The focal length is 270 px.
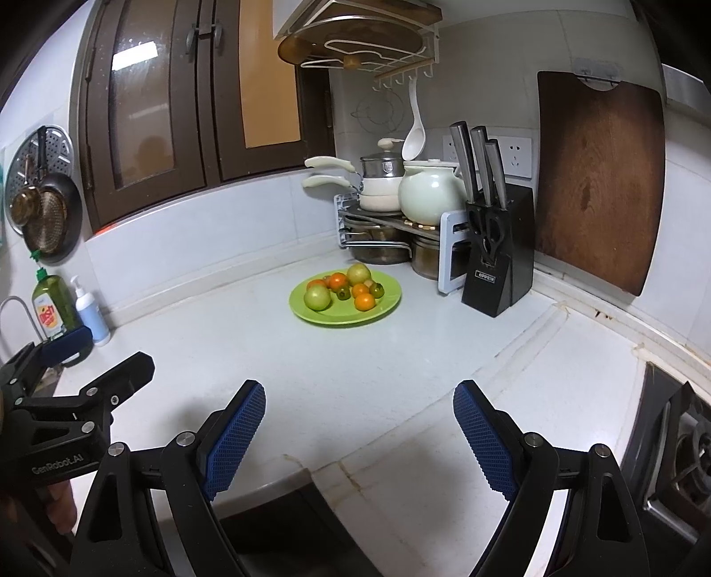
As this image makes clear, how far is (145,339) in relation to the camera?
18.37 inches

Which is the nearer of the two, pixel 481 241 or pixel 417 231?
pixel 481 241

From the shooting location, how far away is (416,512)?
198 mm

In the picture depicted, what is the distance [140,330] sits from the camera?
50.0cm

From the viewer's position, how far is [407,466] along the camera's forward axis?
245 millimetres

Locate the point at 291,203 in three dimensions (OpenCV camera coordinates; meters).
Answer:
(-0.187, -0.280, 0.699)

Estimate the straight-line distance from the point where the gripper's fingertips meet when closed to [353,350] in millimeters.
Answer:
288

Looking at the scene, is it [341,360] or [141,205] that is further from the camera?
[141,205]

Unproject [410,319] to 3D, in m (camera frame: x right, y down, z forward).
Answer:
(0.090, 0.025, 0.476)

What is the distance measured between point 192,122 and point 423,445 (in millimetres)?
845

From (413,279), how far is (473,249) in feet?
0.594

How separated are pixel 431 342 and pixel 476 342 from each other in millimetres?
73

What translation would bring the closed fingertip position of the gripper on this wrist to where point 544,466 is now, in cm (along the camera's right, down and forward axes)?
(5.4, 1.2, -7.2)

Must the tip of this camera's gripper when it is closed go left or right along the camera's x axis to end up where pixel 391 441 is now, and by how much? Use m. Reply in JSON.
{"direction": "right", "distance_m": 0.034}

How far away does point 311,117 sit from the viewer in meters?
0.671

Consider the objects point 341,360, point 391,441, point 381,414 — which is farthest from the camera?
point 341,360

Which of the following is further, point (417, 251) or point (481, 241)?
point (417, 251)

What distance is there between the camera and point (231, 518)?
209 millimetres

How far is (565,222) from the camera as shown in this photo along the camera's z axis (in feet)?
1.316

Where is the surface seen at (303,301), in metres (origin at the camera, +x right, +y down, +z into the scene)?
(-0.110, -0.007, 0.530)

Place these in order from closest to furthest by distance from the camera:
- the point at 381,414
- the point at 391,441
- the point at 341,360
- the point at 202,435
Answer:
the point at 202,435
the point at 391,441
the point at 381,414
the point at 341,360

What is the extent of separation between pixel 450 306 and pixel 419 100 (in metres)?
0.568

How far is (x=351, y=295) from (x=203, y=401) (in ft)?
1.106

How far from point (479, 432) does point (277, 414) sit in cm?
28.5

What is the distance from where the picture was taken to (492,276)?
0.436m

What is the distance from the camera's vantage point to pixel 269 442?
278 mm

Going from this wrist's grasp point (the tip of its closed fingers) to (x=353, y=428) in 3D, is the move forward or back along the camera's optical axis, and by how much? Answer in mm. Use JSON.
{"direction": "forward", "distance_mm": 163}
